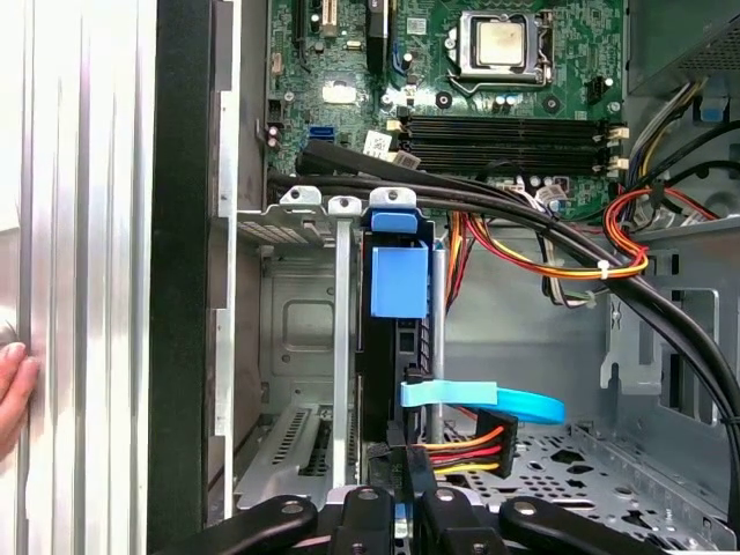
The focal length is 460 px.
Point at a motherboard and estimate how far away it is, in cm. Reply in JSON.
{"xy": [460, 86], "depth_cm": 30.9}
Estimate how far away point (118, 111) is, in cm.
32.3
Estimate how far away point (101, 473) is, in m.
0.324
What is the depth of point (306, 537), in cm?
10.0
